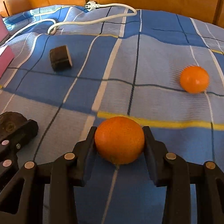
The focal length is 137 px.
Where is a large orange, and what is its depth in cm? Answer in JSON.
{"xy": [119, 140], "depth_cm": 8.9}
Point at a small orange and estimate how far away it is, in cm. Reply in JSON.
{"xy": [194, 79], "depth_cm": 13.6}
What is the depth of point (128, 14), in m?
0.23
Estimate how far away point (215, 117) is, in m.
0.13
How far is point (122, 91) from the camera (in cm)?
15.7
